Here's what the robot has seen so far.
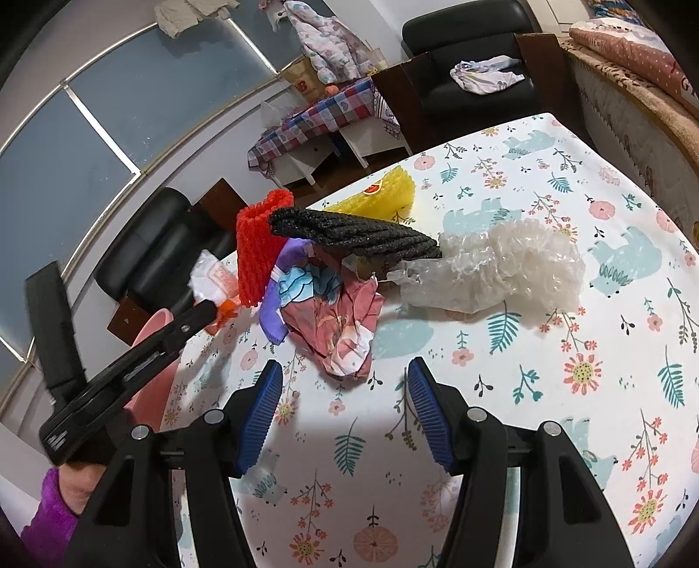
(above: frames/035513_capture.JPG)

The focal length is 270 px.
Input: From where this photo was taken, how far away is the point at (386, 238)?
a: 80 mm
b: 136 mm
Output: b
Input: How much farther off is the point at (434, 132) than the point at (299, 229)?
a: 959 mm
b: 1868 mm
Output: a
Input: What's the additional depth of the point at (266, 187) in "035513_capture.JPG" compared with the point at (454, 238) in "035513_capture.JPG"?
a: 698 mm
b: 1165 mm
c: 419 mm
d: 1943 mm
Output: d
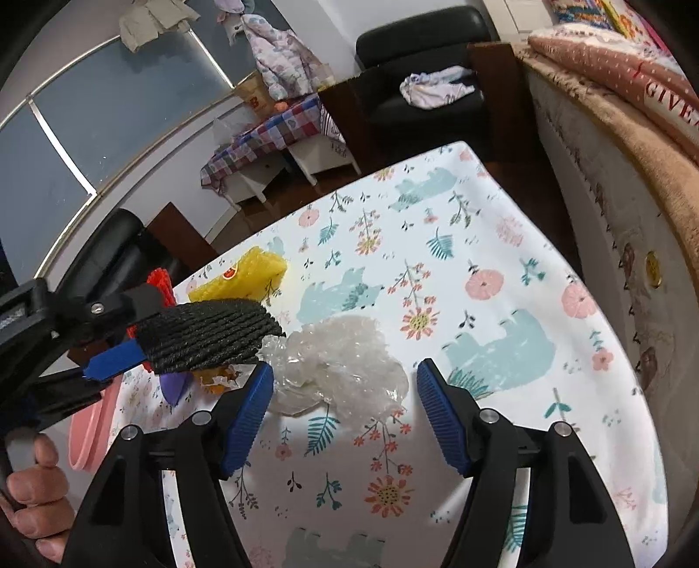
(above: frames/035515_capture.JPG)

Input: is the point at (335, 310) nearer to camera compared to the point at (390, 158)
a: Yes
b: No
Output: a
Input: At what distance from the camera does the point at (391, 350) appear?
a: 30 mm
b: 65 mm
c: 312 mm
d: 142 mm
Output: d
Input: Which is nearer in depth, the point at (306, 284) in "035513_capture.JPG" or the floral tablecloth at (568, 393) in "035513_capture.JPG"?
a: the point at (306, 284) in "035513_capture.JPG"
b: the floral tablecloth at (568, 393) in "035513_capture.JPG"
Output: b
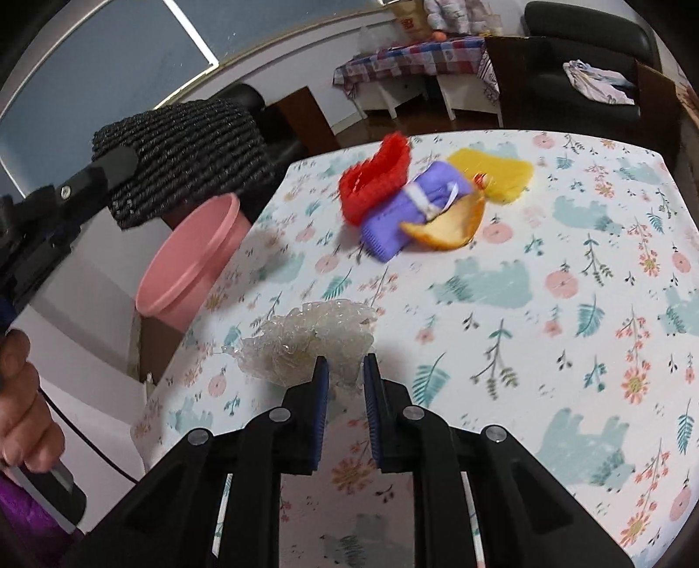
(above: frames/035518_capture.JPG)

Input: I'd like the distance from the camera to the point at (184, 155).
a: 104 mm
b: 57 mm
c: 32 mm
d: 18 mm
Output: a
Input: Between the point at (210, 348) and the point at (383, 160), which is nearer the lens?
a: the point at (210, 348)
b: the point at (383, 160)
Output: b
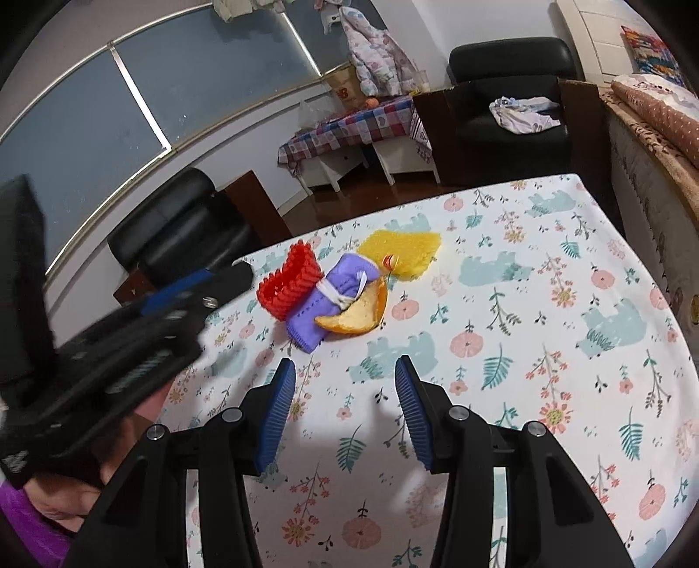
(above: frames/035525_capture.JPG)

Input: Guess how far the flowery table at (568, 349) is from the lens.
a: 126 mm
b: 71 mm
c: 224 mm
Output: a
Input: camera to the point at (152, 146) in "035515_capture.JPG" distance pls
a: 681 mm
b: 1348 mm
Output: b
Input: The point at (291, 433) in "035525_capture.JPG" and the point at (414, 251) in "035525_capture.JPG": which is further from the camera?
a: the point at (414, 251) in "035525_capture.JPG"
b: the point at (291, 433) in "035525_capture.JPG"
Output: a
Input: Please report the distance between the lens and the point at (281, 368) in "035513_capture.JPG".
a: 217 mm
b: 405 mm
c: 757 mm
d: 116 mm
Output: d
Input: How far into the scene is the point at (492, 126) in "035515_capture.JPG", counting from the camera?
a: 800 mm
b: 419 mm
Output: a
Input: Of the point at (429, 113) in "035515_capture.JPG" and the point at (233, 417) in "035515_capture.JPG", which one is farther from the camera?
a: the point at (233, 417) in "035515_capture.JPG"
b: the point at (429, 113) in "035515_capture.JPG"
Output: b
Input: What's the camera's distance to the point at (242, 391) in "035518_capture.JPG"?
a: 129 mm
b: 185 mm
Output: b
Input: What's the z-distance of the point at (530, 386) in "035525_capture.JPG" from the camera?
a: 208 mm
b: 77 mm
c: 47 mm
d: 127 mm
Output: d
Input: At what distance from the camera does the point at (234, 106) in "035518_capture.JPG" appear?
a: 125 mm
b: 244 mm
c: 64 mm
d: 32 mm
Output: a
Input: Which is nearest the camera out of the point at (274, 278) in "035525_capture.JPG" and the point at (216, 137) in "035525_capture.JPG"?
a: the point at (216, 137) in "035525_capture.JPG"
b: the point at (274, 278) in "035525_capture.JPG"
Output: b
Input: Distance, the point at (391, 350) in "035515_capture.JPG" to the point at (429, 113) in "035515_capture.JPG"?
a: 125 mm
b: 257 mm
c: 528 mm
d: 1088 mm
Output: d
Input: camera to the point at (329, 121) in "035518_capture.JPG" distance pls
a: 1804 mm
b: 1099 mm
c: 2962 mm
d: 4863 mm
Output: a
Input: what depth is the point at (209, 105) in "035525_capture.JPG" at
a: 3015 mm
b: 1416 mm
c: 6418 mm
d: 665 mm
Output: b
